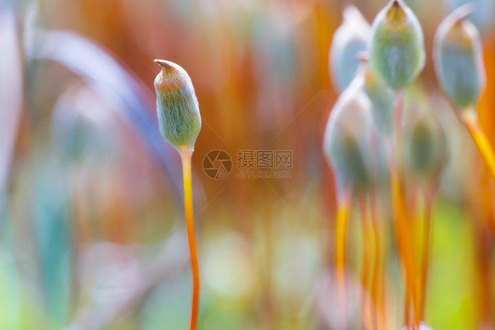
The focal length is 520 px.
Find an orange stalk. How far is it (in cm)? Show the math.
Position in the image: (403, 212)
Endpoints: (396, 93), (417, 325)
Apparent span = √((417 - 396)² + (325 - 93)²) = 233 px
True span ≈ 1.2 cm
Distance from the camera = focal length × true span / apparent span = 520 × 1.2 / 233 = 2.7 cm
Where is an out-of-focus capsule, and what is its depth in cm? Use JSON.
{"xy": [349, 137], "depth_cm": 2.6}
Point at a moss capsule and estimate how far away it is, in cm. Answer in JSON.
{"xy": [460, 59], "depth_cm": 2.6}
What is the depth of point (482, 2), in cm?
2.8
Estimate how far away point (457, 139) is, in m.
0.03
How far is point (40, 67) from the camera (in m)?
0.03
